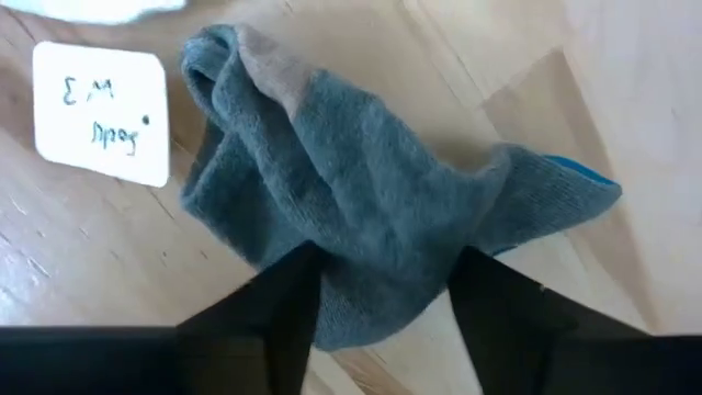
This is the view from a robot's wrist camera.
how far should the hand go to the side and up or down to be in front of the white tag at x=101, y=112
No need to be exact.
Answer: left by 3 inches, up by 2 inches
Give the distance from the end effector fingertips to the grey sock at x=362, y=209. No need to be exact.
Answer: approx. 1 inch
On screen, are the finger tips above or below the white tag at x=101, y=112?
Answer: below
